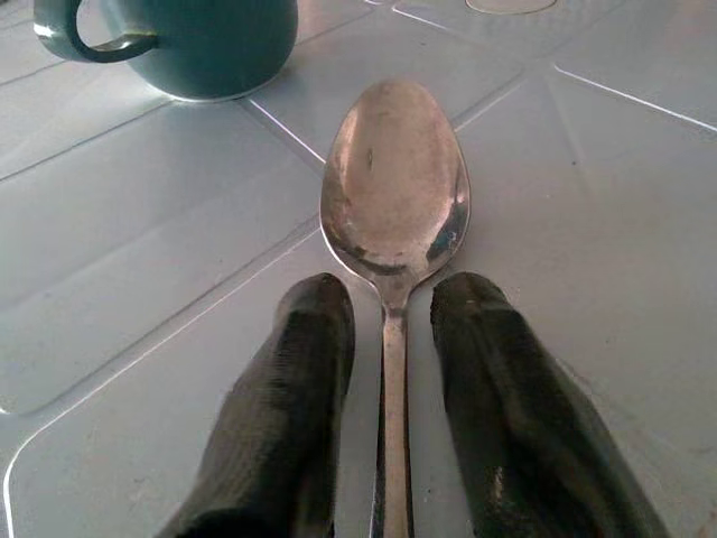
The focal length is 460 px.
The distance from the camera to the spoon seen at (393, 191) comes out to 12.8 centimeters.
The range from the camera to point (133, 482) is 8.7 centimeters.
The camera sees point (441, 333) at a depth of 9.5 centimeters.
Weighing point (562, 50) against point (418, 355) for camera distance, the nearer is point (418, 355).
